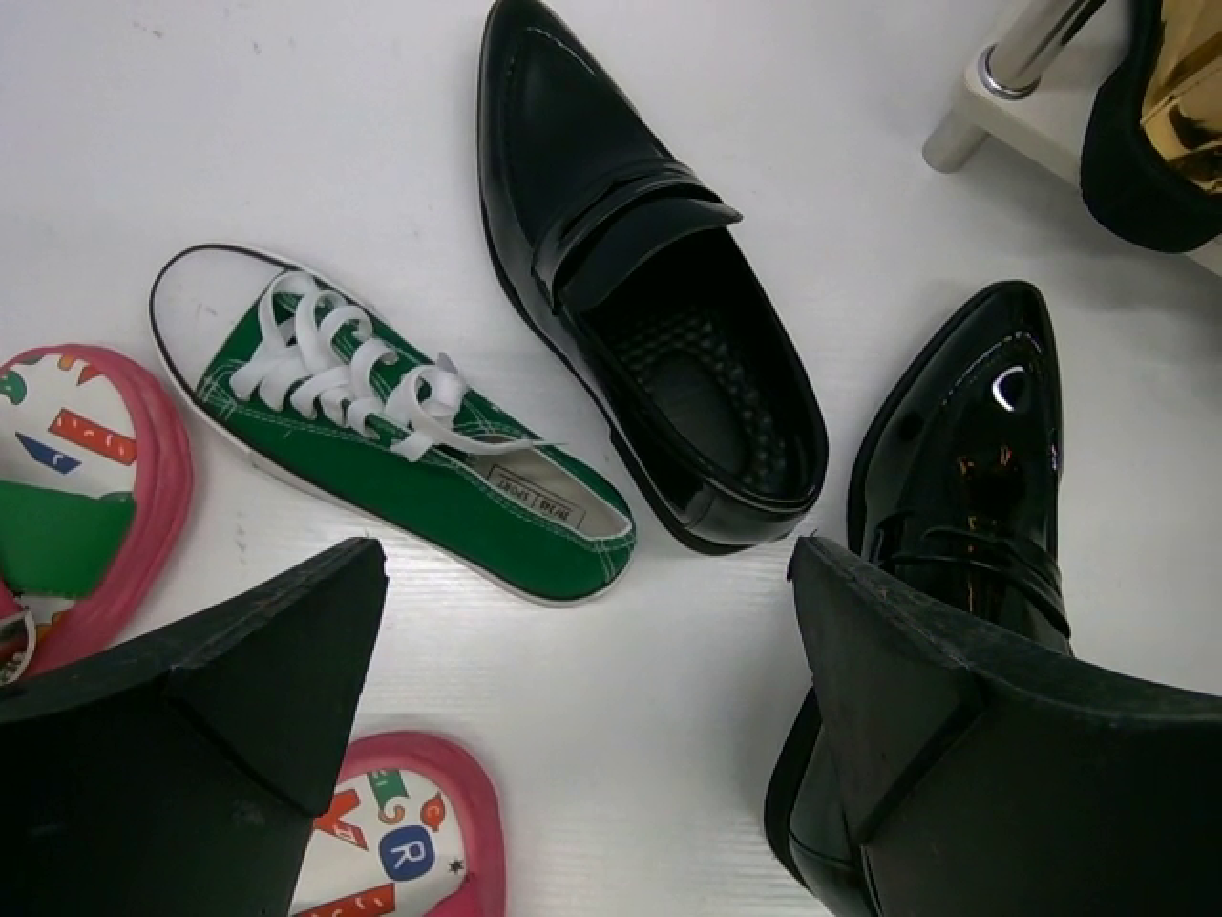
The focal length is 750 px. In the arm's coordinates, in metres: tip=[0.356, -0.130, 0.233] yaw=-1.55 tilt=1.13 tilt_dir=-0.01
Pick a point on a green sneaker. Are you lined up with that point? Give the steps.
Green sneaker: pixel (382, 449)
Where the gripper would land if it went straight down: (579, 610)
Offset right in the image ≈ -0.086 m
Offset up in the image ≈ 0.067 m
Image right, in the arm's axes = (cos(yaw), sin(yaw)) = (cos(-1.55), sin(-1.55)) = (0.021, -1.000)
Image up, in the arm's axes = (-sin(yaw), cos(yaw)) = (1.000, 0.021)
Move = offset right × image right + offset up × image up = -0.086 × (0.021, -1.000) + 0.067 × (1.000, 0.021) = (0.065, 0.087) m
New position = tip + move = (0.356, -0.130) + (0.065, 0.087) = (0.421, -0.043) m
Length of the move = √(0.065² + 0.087²) = 0.109 m
Lined up (within 0.02 m)? 0.109 ≥ 0.02, so no
